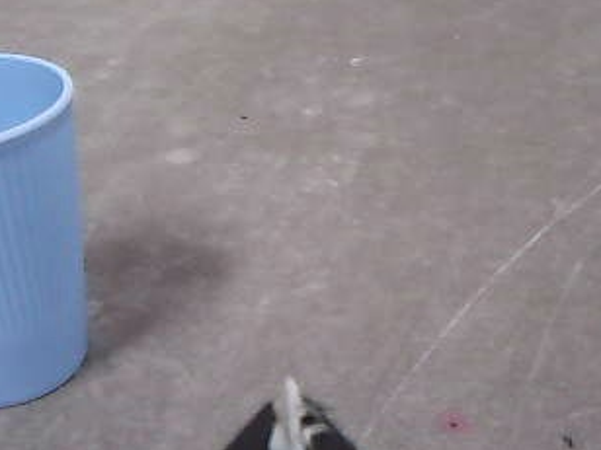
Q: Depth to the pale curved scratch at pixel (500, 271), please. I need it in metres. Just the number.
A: 0.367
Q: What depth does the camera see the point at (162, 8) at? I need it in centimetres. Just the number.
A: 68.9
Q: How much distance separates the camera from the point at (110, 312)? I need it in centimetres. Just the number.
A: 35.6
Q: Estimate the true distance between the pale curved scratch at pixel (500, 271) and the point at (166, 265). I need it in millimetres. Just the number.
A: 143
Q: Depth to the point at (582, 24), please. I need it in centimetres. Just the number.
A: 61.0
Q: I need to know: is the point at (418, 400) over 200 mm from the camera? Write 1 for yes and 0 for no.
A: 1
